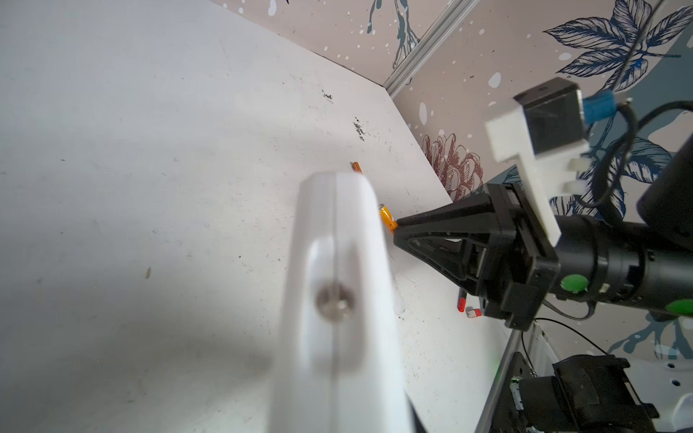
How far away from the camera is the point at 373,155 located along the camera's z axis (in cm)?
51.0

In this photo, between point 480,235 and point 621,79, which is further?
point 621,79

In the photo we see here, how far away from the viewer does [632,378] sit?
309 mm

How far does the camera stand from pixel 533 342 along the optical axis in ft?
1.817

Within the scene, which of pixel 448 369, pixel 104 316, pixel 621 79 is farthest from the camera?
pixel 621 79

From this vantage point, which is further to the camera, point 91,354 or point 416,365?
point 416,365

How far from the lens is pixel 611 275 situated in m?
0.159

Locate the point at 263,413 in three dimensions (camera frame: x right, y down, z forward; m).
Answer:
(-0.062, 0.143, 0.184)

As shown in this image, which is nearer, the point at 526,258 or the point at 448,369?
the point at 526,258

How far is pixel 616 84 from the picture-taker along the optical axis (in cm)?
49.2

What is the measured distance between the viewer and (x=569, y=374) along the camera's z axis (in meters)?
0.337

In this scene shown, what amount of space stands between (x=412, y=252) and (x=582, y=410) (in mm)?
330

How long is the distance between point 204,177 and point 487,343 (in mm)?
504

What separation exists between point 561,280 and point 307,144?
33.4cm

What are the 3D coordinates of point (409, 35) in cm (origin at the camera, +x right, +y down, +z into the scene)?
(19.0, -48.2, 71.3)

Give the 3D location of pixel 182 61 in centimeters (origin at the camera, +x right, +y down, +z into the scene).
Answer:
(-20.4, -17.5, 30.5)

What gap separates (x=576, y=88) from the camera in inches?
5.01

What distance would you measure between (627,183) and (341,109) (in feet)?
1.979

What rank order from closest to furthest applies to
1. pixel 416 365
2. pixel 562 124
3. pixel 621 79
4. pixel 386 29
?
pixel 562 124 → pixel 416 365 → pixel 621 79 → pixel 386 29

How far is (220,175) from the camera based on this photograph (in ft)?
0.852

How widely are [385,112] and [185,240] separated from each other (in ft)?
2.007

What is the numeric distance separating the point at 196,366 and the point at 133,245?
9.7 centimetres

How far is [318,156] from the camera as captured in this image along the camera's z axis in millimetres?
389
